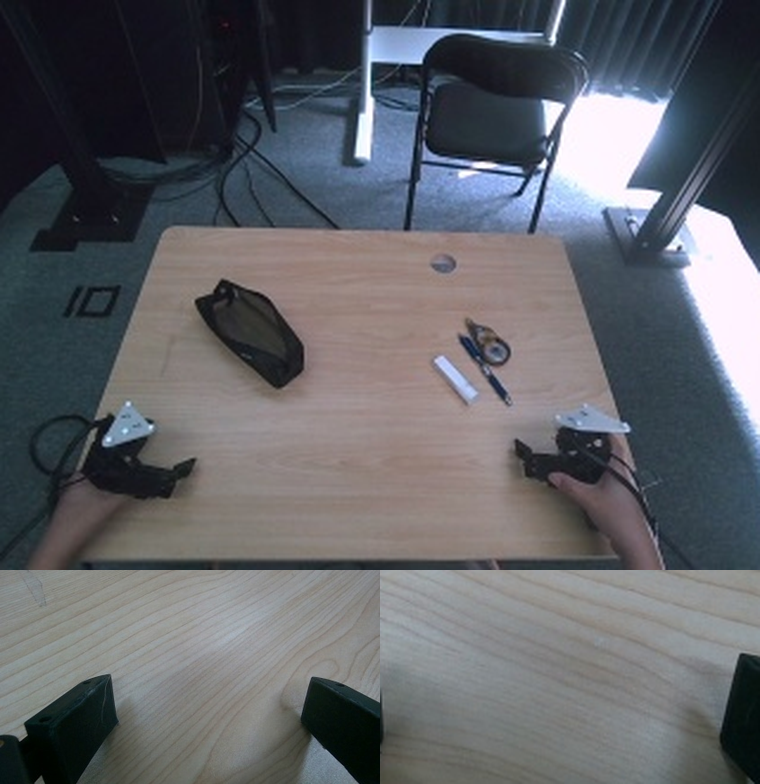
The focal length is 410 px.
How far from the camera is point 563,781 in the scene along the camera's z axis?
0.100 m

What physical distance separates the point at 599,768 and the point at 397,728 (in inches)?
2.00

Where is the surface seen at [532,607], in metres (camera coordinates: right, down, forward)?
(-0.011, -0.020, 0.117)

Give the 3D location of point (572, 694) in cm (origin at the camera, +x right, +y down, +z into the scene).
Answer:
(0.0, 0.4, 10.9)

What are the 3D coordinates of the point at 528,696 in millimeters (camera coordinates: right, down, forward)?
(-11, 5, 106)

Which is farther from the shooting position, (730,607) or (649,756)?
(730,607)

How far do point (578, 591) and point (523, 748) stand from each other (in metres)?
0.049

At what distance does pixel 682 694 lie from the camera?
0.369ft

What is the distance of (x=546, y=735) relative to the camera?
10.3cm

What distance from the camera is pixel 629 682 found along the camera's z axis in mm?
112

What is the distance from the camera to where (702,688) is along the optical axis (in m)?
0.114

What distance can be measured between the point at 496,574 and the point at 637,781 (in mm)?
69

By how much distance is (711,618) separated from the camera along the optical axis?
0.123 metres

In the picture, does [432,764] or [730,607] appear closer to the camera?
[432,764]

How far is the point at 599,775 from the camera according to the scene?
0.102m

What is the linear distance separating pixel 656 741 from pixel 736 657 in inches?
1.33

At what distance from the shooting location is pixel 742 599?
4.99 inches

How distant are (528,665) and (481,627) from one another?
0.017 metres

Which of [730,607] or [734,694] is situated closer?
[734,694]

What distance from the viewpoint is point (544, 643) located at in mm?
113
